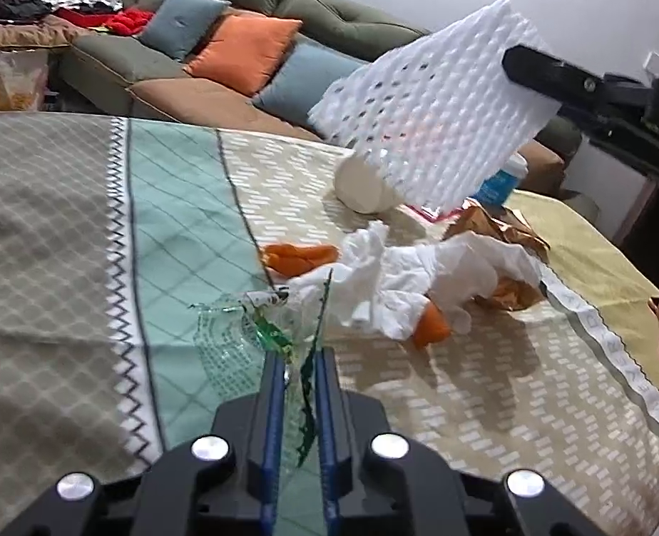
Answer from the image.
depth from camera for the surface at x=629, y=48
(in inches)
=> 50.3 inches
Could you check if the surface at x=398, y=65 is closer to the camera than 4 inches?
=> No
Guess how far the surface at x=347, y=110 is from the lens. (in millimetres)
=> 203 millimetres
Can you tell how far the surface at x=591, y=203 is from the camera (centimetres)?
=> 143.2 centimetres
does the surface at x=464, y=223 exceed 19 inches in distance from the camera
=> No
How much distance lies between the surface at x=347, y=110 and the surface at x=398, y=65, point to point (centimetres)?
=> 3.3 centimetres
